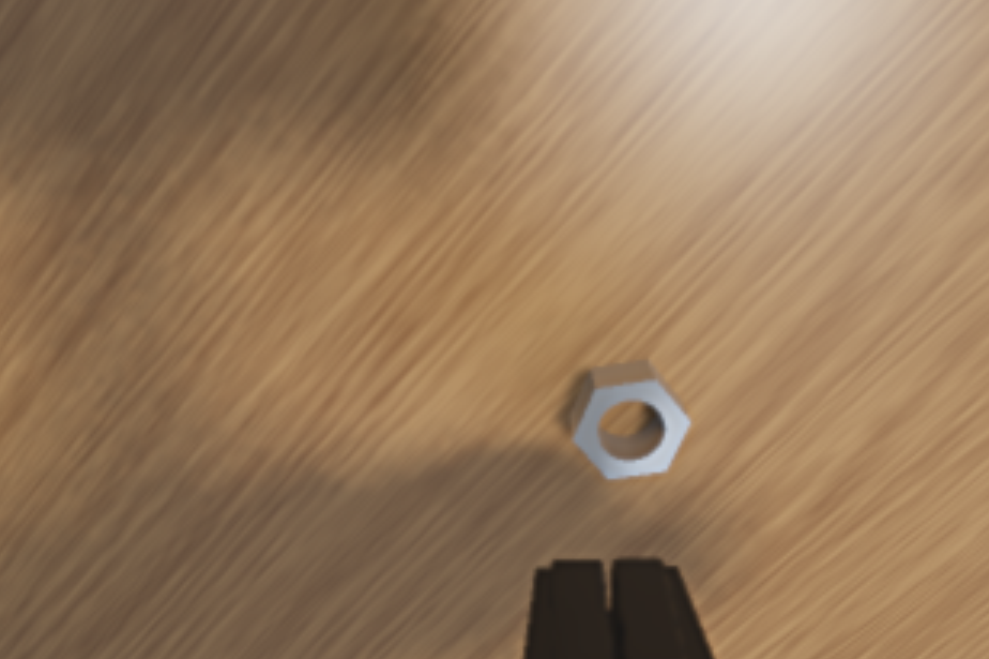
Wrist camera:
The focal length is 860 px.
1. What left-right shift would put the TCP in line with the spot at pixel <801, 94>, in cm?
Best guess: 2.9 cm right.
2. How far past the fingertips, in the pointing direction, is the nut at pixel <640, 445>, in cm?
Approximately 3.4 cm.
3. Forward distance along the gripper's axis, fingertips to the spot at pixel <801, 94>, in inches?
1.5 in from the fingertips.
